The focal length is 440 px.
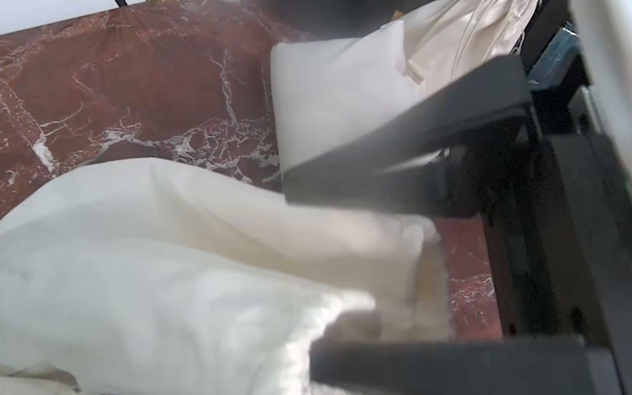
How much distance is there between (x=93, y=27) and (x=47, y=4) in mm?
50

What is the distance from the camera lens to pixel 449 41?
0.415 metres

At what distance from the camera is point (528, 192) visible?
14.5cm

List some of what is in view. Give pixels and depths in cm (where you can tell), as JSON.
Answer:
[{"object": "soil bag", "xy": [147, 287]}, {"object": "tied bag", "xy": [350, 90], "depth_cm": 38.7}]

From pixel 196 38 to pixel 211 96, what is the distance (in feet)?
0.286

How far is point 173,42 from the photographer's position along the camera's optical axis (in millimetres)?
492

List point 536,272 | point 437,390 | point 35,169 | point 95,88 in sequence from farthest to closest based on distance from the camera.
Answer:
point 95,88, point 35,169, point 536,272, point 437,390

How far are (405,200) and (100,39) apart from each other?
1.438 ft

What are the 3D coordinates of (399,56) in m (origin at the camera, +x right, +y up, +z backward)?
(0.073, 0.118, -0.395)

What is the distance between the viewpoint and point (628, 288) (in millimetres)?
100

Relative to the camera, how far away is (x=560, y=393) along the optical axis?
0.313 feet

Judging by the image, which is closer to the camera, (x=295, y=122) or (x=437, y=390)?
(x=437, y=390)

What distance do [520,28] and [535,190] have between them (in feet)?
1.008

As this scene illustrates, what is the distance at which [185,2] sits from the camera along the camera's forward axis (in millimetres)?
531

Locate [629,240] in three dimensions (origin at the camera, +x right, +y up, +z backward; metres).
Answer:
(0.072, -0.009, -0.105)

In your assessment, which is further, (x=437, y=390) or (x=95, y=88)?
(x=95, y=88)

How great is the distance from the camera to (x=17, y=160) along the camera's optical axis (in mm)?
376

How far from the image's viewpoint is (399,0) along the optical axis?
45.5cm
